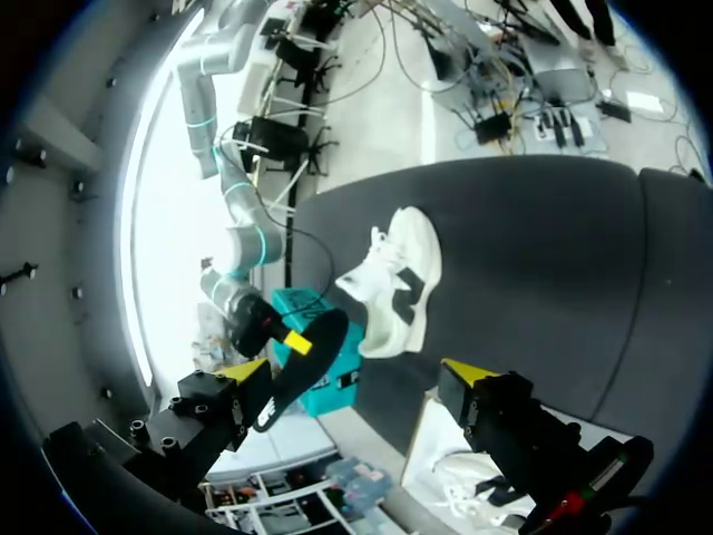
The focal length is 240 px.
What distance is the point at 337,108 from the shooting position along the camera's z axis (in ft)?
7.28

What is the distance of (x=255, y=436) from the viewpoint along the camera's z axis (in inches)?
96.01

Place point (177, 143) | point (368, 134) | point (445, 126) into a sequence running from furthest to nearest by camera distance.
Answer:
point (177, 143) → point (368, 134) → point (445, 126)

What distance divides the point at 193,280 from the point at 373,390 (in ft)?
10.00

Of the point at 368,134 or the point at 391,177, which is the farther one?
the point at 368,134

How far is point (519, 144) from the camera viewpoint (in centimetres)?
72.1

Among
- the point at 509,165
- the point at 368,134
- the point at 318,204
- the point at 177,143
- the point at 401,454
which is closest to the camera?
the point at 509,165

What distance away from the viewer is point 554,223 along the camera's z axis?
0.23 meters

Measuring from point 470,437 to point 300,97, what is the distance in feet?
13.97

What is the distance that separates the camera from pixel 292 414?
304.8cm

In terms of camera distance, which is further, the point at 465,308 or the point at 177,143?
the point at 177,143

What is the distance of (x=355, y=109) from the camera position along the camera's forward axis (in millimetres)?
1912

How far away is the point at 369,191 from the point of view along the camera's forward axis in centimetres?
58.3

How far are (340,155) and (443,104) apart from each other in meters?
1.47

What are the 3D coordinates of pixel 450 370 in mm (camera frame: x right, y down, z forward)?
(42, 44, 96)

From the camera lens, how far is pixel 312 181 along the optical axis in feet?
8.94

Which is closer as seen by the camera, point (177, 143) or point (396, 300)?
point (396, 300)

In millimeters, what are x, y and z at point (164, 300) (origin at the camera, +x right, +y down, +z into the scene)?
(-2671, 360, 2420)

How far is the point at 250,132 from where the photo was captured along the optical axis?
5.785ft

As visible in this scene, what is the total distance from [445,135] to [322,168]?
171.7cm

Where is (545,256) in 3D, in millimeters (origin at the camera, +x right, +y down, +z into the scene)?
(258, -24, 249)

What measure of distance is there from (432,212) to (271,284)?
10.460 ft

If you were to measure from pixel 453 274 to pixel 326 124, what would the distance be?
2778 millimetres
